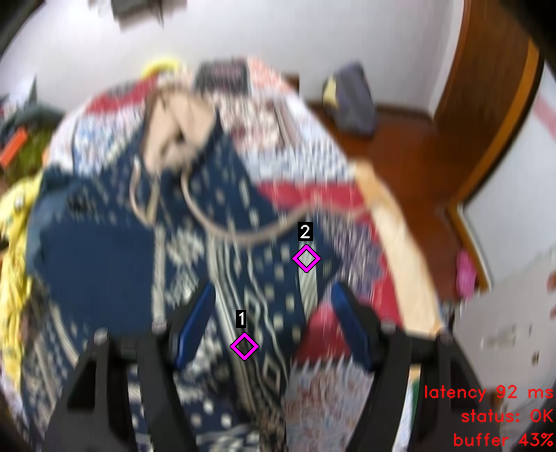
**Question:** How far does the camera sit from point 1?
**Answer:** 14.7 centimeters.

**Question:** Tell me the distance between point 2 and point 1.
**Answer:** 9.0 centimeters.

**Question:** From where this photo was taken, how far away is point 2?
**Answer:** 18.3 centimeters.

